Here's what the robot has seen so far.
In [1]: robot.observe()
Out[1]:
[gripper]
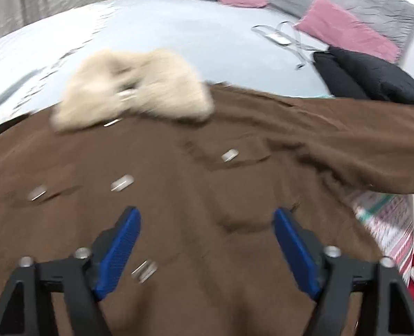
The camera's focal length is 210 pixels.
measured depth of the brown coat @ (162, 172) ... 26.5cm
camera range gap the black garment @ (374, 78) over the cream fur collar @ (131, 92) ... 13.0cm
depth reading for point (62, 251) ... 18.6cm
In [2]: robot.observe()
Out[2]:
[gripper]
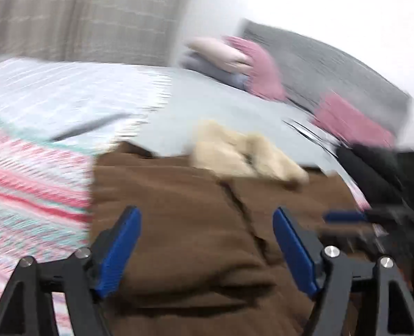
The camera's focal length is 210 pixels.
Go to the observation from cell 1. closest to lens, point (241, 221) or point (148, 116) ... point (241, 221)
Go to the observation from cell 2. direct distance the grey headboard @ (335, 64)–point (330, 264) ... 198.4cm
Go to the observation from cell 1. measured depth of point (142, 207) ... 23.3cm
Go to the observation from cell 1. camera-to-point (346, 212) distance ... 26.4cm
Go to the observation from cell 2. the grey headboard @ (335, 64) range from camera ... 145.4cm
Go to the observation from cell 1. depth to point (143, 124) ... 30.9cm
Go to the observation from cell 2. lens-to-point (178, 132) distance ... 49.9cm
